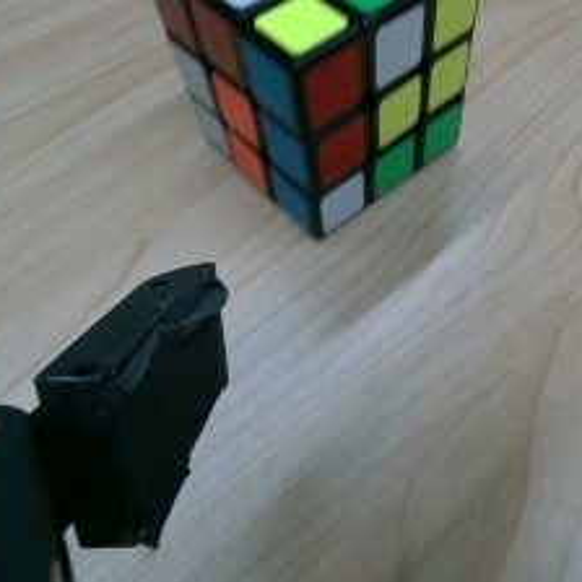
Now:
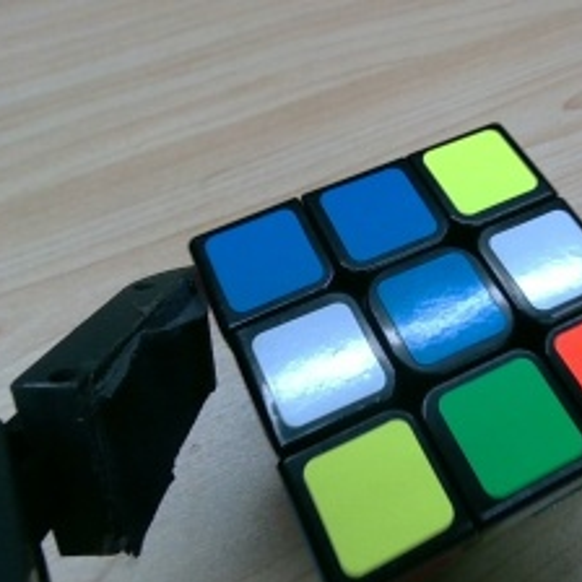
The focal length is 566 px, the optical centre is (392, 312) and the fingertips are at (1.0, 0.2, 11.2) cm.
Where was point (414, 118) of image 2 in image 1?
out of view
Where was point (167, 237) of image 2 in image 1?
[102, 74]
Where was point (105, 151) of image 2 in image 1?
[24, 31]
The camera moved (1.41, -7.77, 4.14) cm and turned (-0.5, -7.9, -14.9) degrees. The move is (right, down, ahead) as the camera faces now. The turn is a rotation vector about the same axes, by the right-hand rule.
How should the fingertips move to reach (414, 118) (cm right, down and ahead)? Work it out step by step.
Match in image 1: out of view, so can't triangulate
Estimated depth: about 17.5 cm
Right of the camera = (x - centre x) * depth / focal length = (414 - 392) * 17.5 / 566 = 0.7 cm
Down from the camera = (y - centre y) * depth / focal length = (118 - 312) * 17.5 / 566 = -6.0 cm
Offset = (right, down, depth) - fingertips = (0.7, -6.0, 17.5) - (1.0, 0.2, 11.2) = (-0.3, -6.2, 6.3) cm
Between the fingers? no
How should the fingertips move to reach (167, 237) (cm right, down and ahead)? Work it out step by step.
Match in image 1: (102, 74)
Lens distortion: small
Corrected for the turn = (102, 74) rotated by (0.5, 7.9, 14.9) degrees = (259, 27)
Parallax in y = 27 - 237 = -210 px
Pixels from centre = 27 - 312 = -285 px
Depth = (focal length * move down - pixels from centre * move ahead) / parallax = (566 * (-7.77) - (-285) * 4.14) / (-210) = (-4397.82 - (-1179.9)) / (-210) = -3217.92 / (-210) = 15.3 cm
Right of the camera = (x - centre x) * depth / focal length = (167 - 392) * 15.3 / 566 = -6.1 cm
Down from the camera = (y - centre y) * depth / focal length = (237 - 312) * 15.3 / 566 = -2.0 cm
Offset = (right, down, depth) - fingertips = (-6.1, -2.0, 15.3) - (1.0, 0.2, 11.2) = (-7.1, -2.2, 4.1) cm
Between the fingers? no
